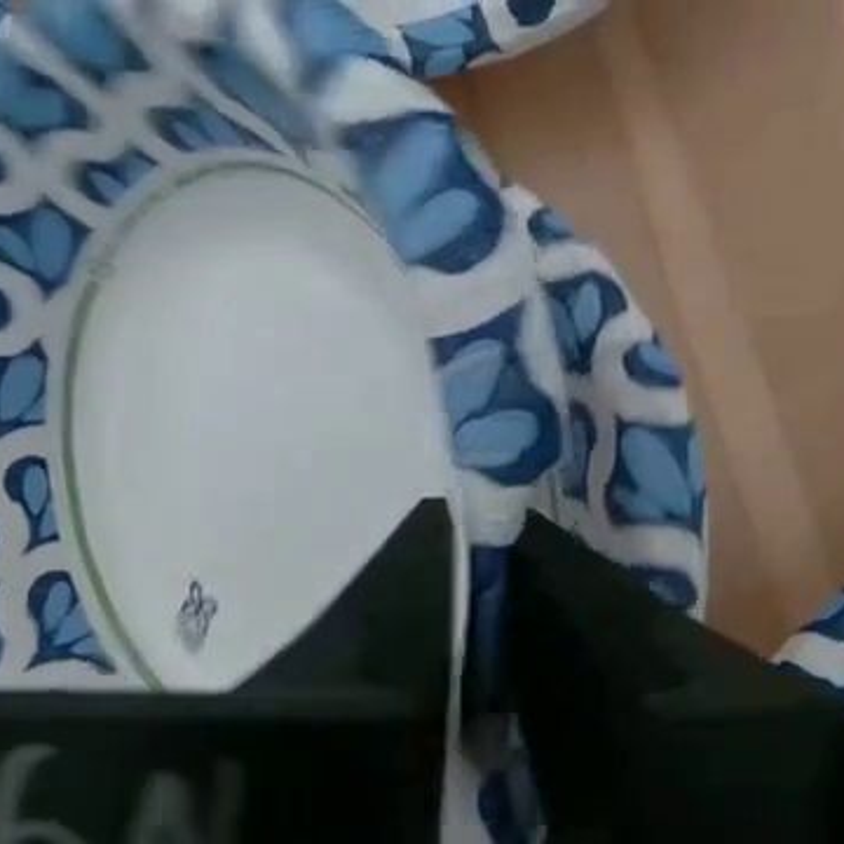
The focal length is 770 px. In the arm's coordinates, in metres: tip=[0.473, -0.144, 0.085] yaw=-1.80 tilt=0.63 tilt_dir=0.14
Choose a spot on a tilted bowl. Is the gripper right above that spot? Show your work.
Tilted bowl: pixel (221, 397)
Going straight down, the gripper lands at: (462, 554)
Offset right in the image: about -0.052 m
Offset up in the image: about 0.033 m
Image right, in the arm's axes = (cos(yaw), sin(yaw)) = (cos(-1.80), sin(-1.80)) = (-0.227, -0.974)
Image up, in the arm's axes = (-sin(yaw), cos(yaw)) = (0.974, -0.227)
Move = offset right * image right + offset up * image up = -0.052 * (-0.227, -0.974) + 0.033 * (0.974, -0.227) = (0.044, 0.043) m
Goal = tip + move = (0.473, -0.144) + (0.044, 0.043) = (0.517, -0.101) m
Distance to move = sqrt(0.044^2 + 0.043^2) = 0.062 m
Lined up (within 0.02 m)? 0.062 >= 0.02, so no
